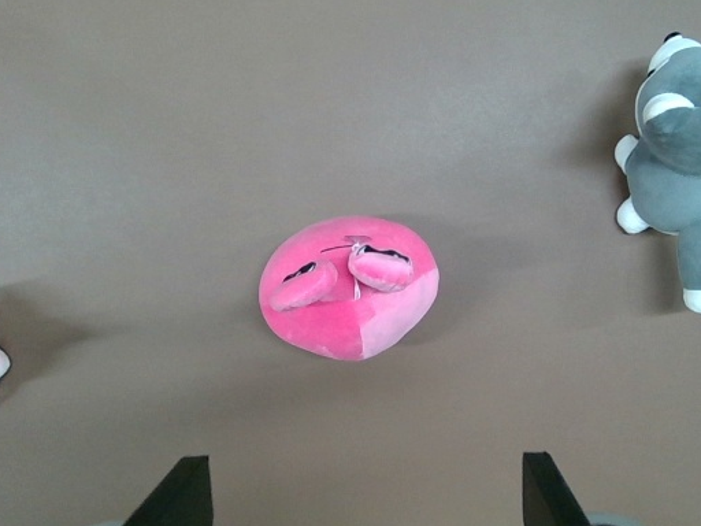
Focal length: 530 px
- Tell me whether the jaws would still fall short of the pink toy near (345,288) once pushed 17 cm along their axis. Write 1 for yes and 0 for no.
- 1
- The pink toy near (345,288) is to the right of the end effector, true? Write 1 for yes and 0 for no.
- 0
